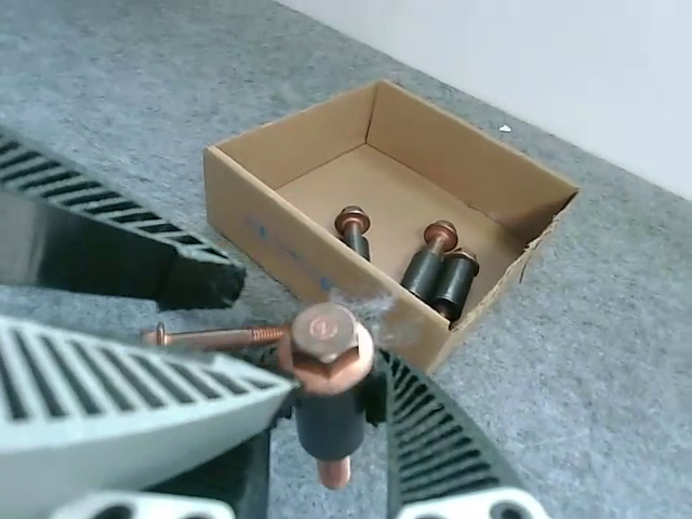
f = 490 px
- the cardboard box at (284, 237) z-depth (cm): 23.2
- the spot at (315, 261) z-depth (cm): 22.4
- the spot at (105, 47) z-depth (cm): 40.2
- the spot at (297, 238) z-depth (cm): 22.6
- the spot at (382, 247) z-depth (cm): 28.8
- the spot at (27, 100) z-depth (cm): 33.0
